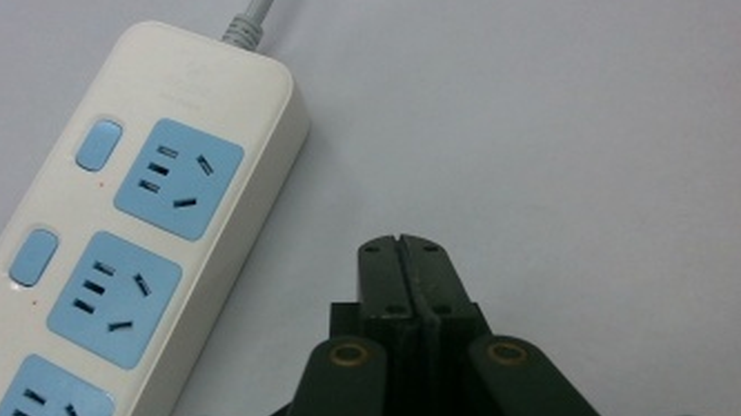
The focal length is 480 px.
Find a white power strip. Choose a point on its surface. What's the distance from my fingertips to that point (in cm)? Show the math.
Where the fingertips would meet: pixel (402, 270), depth ≈ 11.2 cm
White power strip: pixel (96, 252), depth ≈ 15.2 cm
Forward = object depth - fingertip depth = 15.2 - 11.2 = 4.0 cm
Right of the fingertips ≈ -9.3 cm
Down from the fingertips ≈ -0.3 cm
Total distance = sqrt(forward^2 + right^2 + down^2) = sqrt(4.0^2 + (-9.3)^2 + (-0.3)^2) = 10.1 cm
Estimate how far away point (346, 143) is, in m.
0.18
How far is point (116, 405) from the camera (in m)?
0.14
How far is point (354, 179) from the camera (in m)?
0.18
